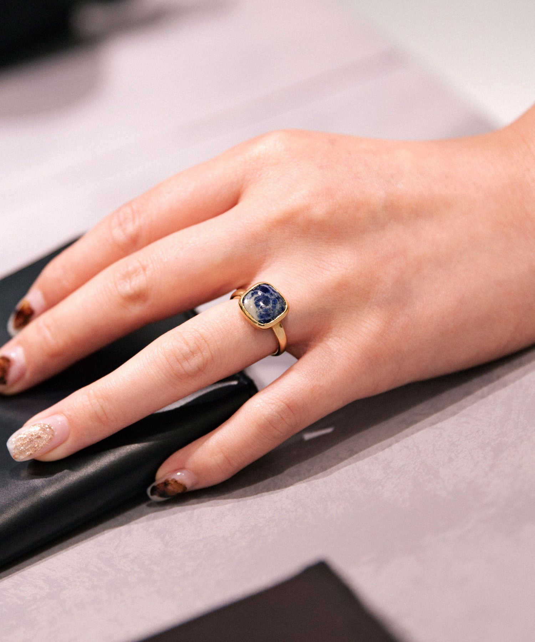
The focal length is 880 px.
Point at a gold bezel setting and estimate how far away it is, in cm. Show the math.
Pixel: (254, 320)
Edges: (243, 291), (280, 321)
Size in pixels = sqrt((280 - 243)**2 + (321 - 291)**2) = 48 px
Actual size ~ 1.2 cm
Depth = focal length * actual size / size in pixels = 880 * 1.2 / 48 = 22.0 cm
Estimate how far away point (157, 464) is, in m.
0.23
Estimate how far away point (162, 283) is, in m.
0.24
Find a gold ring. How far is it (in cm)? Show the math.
Pixel: (264, 310)
Edges: (250, 288), (285, 349)
Size in pixels = sqrt((285 - 250)**2 + (349 - 288)**2) = 70 px
Actual size ~ 1.9 cm
Depth = focal length * actual size / size in pixels = 880 * 1.9 / 70 = 23.9 cm
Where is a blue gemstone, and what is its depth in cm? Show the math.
Pixel: (264, 304)
Edges: (243, 296), (284, 311)
Size in pixels = sqrt((284 - 243)**2 + (311 - 296)**2) = 44 px
Actual size ~ 1.1 cm
Depth = focal length * actual size / size in pixels = 880 * 1.1 / 44 = 22.0 cm
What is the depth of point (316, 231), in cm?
24.3
